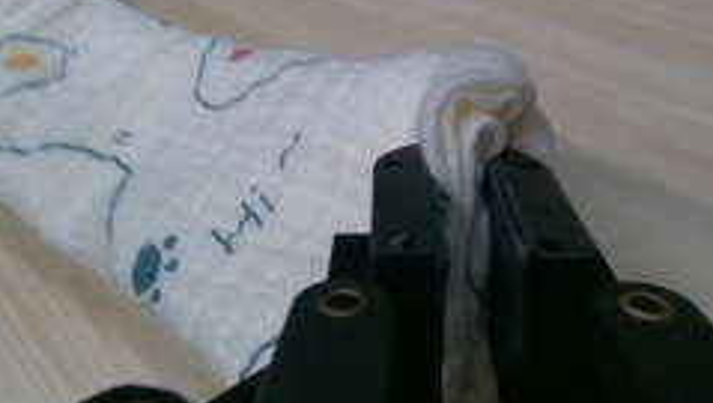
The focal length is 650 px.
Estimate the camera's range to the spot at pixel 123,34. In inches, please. approximately 8.5 in
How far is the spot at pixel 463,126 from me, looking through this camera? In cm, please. approximately 9.9 cm
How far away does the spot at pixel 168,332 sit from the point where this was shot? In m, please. approximately 0.173 m
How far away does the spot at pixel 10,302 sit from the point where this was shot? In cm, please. approximately 19.5 cm
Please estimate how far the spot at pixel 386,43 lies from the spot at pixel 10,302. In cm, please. approximately 13.5 cm
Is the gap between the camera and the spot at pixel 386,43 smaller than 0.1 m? no
